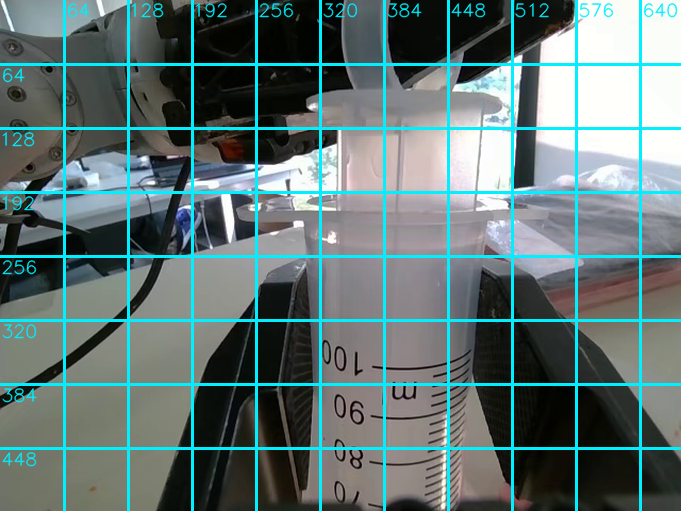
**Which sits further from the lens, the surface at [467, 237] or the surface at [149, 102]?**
surface at [149, 102]

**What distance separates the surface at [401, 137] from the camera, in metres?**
0.073

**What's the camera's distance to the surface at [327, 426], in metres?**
0.090

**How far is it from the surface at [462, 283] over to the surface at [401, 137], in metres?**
0.029

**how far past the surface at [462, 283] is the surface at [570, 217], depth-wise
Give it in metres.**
0.394

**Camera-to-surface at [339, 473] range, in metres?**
0.090

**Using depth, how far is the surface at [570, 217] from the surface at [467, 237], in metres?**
0.468

